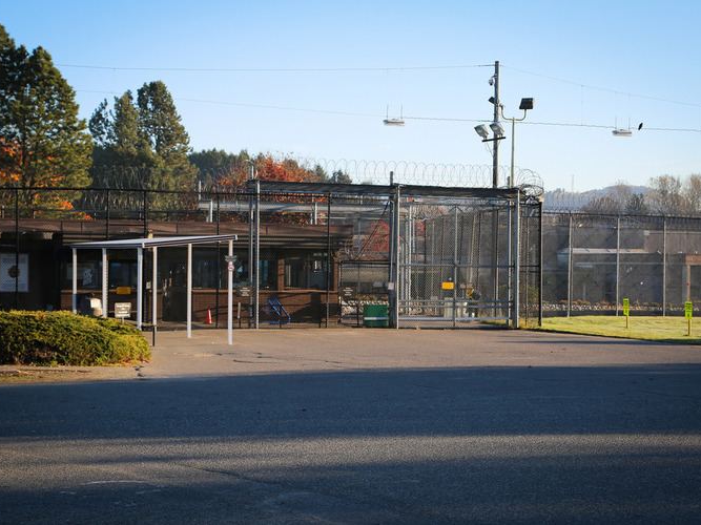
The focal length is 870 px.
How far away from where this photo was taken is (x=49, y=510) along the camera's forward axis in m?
6.60

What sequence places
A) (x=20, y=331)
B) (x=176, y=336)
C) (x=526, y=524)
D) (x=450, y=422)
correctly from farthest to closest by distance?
(x=176, y=336) > (x=20, y=331) > (x=450, y=422) > (x=526, y=524)

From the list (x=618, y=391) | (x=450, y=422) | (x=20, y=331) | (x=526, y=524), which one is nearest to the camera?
(x=526, y=524)

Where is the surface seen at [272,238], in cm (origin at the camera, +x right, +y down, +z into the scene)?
(-253, -77, 2831)

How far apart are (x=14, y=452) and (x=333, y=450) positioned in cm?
323

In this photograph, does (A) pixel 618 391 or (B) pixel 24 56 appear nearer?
(A) pixel 618 391

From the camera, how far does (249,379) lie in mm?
14872

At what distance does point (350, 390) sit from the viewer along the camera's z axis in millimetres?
13524

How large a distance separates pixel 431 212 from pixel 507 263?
5.47 m

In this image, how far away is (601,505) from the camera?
6.88m

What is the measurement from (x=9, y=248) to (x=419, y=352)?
14.0 meters

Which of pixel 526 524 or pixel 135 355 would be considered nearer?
pixel 526 524

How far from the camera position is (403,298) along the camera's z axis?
30.3 metres

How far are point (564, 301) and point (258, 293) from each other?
17.5m

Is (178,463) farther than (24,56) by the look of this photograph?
No

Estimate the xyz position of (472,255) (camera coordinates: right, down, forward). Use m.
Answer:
(4.33, -0.24, 30.94)

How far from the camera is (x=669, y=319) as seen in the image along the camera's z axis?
35.6 m

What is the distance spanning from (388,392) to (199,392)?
2886mm

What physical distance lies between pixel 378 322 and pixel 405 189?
439 cm

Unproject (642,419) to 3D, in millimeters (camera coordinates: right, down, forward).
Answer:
(3654, 1965, 10907)

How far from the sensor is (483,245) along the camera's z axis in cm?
3804

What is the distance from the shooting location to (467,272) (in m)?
33.0

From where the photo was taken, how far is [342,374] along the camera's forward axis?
1580 centimetres
